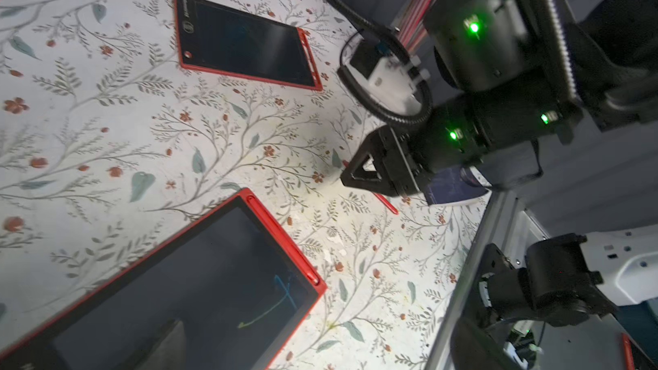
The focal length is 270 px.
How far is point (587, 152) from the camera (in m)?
0.521
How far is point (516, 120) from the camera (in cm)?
19.5
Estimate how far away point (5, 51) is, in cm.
26.6
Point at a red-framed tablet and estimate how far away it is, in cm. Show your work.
Position in the image: (233, 43)
Opposite edges: (176, 29), (311, 52)
Size in the image = sqrt((311 - 176)^2 + (52 - 29)^2) = 137 px
Actual size ≈ 22.2 cm
Depth = focal length * actual size / size in the image = 270 * 22.2 / 137 = 43.8 cm
